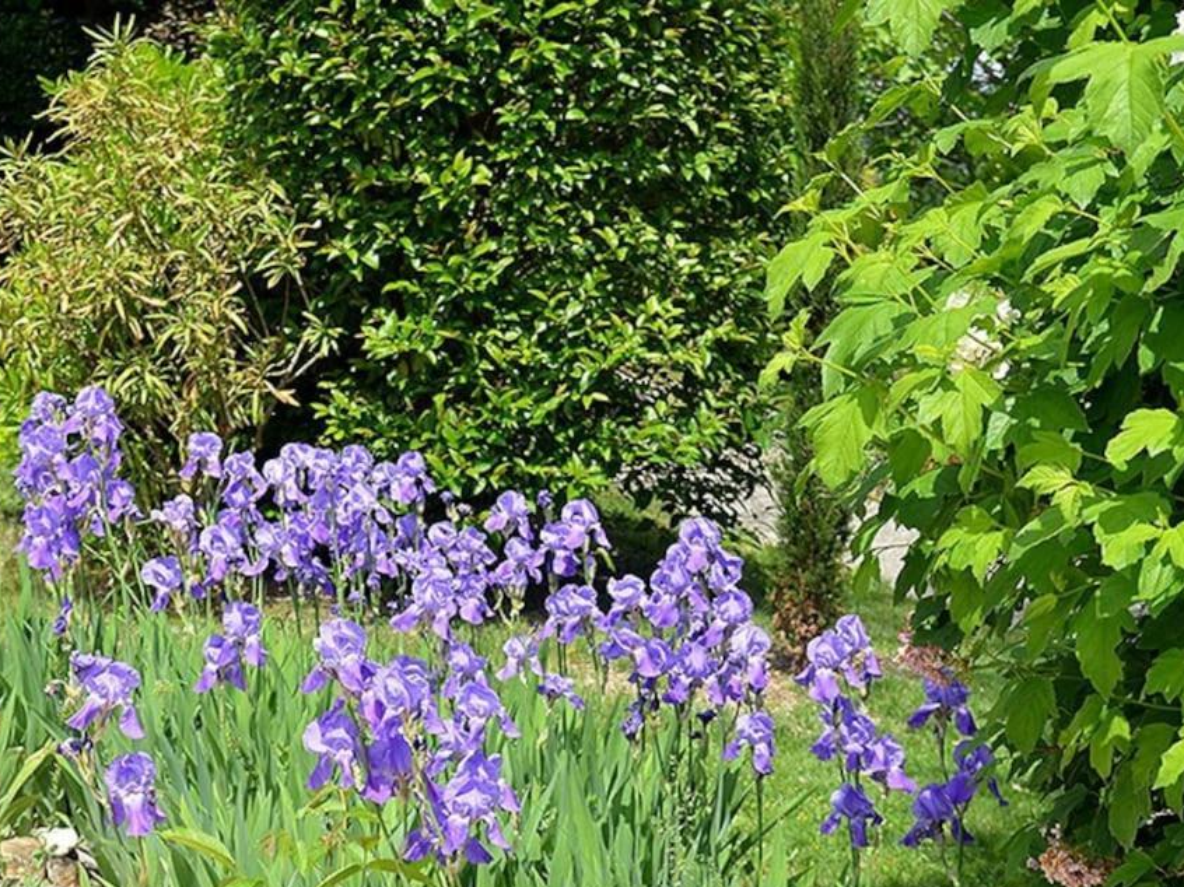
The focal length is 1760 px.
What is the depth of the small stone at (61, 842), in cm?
360.0
